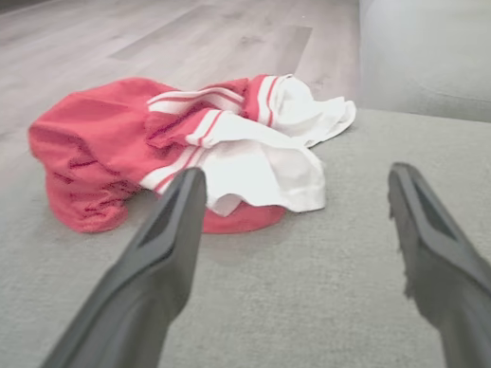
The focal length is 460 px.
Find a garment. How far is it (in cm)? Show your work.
Pixel: (128, 131)
Edges: (36, 157), (311, 152)
Apparent size = √((311 - 36)² + (157 - 152)²) = 275 px
Physical size ≈ 19.0 cm
Distance = focal length · physical size / apparent size = 460 · 19.0 / 275 = 31.8 cm
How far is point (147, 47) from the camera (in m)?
1.99
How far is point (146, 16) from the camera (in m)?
2.50
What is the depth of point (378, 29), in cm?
128.4
